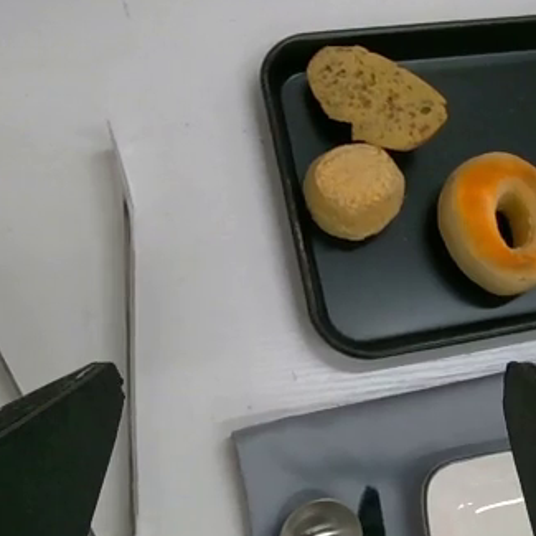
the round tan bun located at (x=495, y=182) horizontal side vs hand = right
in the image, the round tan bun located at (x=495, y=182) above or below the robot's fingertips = above
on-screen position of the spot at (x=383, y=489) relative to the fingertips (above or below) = below
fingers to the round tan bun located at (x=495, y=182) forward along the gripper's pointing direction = 25 cm
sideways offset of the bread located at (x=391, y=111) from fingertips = 5 cm to the right
